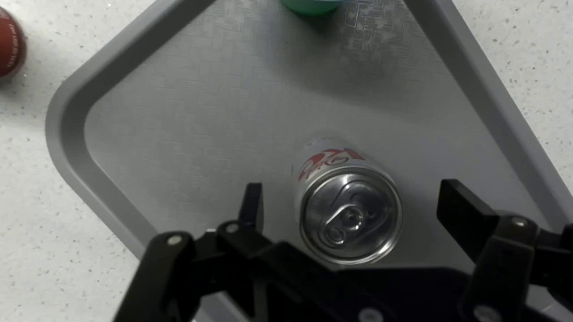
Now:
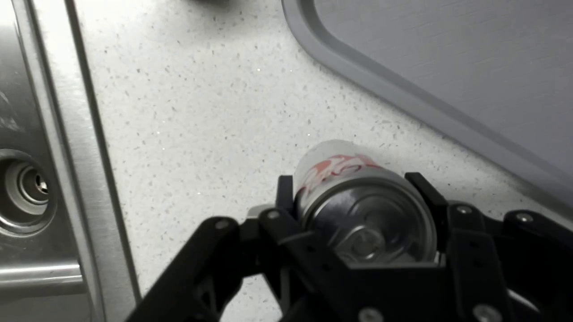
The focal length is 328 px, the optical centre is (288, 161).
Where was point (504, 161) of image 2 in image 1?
hidden
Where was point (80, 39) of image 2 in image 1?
out of view
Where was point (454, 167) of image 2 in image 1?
hidden
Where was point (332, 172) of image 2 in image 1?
moved
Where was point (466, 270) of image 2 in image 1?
on the gripper
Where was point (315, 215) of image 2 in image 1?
moved
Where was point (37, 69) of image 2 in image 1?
out of view
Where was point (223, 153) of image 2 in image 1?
out of view
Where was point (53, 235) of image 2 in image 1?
out of view
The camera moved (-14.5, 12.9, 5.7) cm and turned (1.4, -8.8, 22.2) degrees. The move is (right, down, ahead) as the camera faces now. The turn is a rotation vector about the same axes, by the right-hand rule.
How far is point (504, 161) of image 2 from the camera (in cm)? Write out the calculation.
Match in image 1: hidden, so can't triangulate
Estimated depth ≈ 22.2 cm
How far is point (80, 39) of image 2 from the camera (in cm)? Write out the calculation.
Match in image 1: out of view, so can't triangulate
Estimated depth ≈ 23.8 cm
